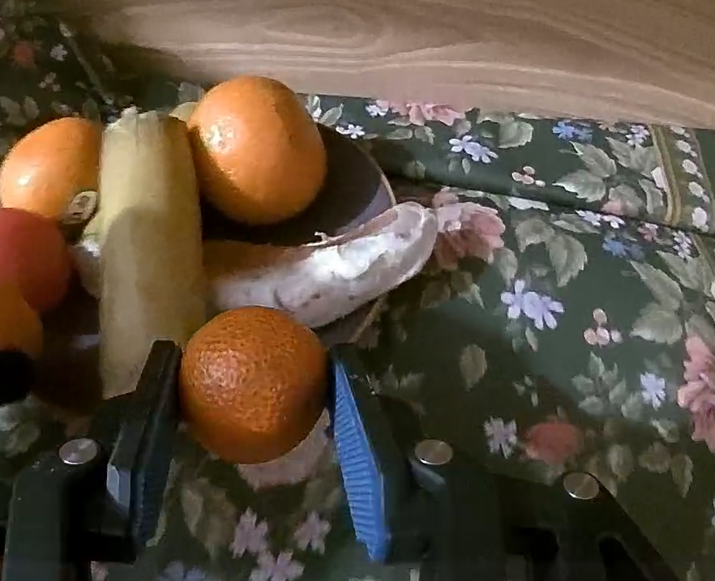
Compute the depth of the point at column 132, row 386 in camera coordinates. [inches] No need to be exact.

~5 in

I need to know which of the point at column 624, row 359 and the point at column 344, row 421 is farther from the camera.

the point at column 624, row 359

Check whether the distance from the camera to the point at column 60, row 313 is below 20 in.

yes

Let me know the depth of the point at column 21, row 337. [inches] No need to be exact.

~5 in

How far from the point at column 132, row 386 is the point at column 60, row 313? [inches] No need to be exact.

~3 in

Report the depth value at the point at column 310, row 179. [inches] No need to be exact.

~8 in

